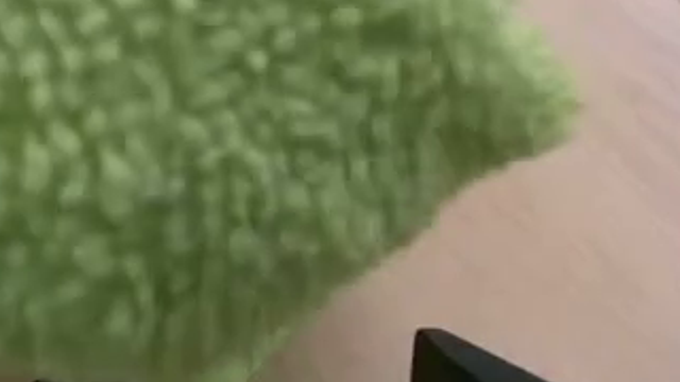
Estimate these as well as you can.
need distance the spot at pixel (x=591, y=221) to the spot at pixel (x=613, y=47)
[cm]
They're about 5.0cm apart.
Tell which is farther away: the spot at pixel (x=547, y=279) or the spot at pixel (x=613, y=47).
The spot at pixel (x=613, y=47) is further away.
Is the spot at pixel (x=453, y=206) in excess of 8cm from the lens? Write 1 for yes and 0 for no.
1
